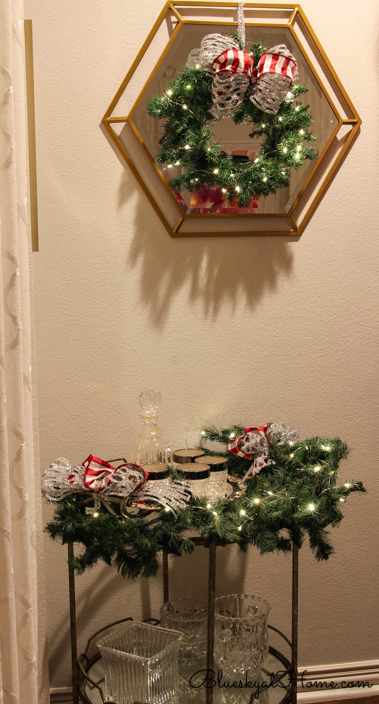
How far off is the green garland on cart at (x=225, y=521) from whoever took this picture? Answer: 1.6 m
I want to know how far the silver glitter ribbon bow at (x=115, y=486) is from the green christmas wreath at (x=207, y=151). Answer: 0.8 m
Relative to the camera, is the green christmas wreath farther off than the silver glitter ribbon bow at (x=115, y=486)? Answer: Yes
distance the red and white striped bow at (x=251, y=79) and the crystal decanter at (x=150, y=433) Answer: 0.9 m
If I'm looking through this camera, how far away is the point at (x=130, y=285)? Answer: 2.0 m
